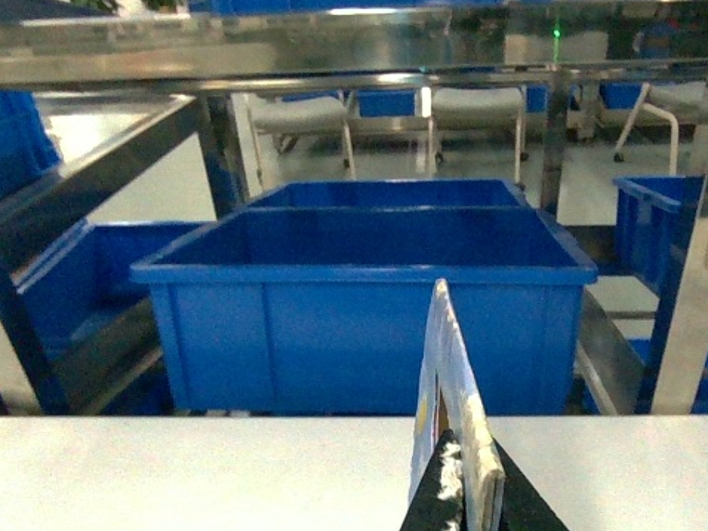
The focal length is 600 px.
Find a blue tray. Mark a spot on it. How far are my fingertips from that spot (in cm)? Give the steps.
Where the fingertips would meet: pixel (461, 452), depth ≈ 10.0 cm
Blue tray: pixel (292, 310), depth ≈ 62.6 cm
Ahead = object depth - fingertip depth = 62.6 - 10.0 = 52.6 cm
Right of the fingertips ≈ -13.1 cm
Down from the fingertips ≈ -3.0 cm
Total distance = √(ahead² + right² + down²) = √(52.6² + (-13.1)² + (-3.0)²) = 54.3 cm
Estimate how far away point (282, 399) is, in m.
0.67
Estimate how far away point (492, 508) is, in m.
0.08
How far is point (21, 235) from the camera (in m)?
0.69
